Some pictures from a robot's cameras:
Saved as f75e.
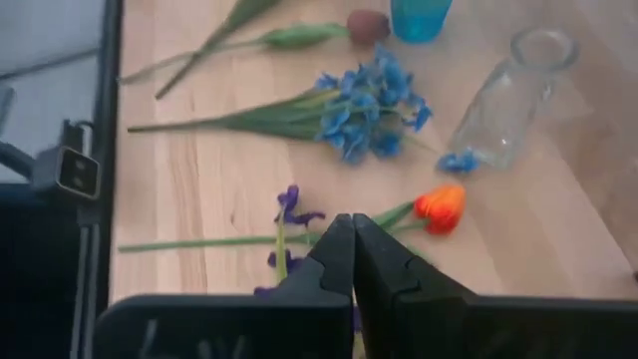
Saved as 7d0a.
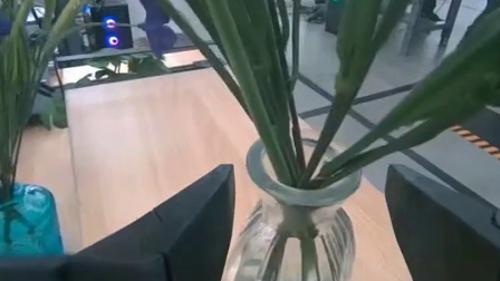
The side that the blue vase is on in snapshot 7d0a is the left.
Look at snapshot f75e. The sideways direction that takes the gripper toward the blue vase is right.
